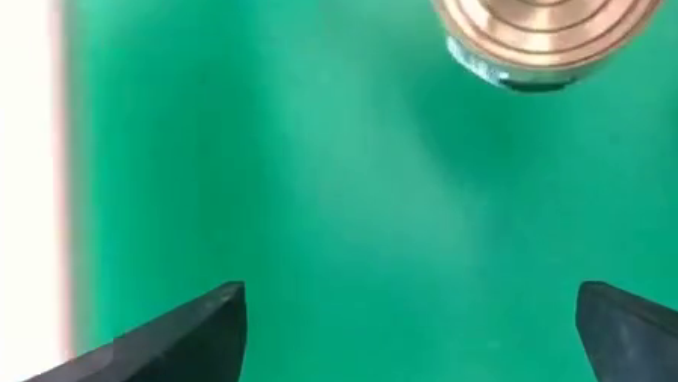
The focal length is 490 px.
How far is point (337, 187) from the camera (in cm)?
29.9
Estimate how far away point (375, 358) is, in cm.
28.6
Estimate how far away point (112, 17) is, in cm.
32.5
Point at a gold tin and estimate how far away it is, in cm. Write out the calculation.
Location: (542, 0)
Edge pixels: (440, 15), (650, 15)
Span in pixels = 650 - 440 = 210 px
Real span ~ 6.6 cm
Depth = focal length * real span / span in pixels = 490 * 6.6 / 210 = 15.4 cm
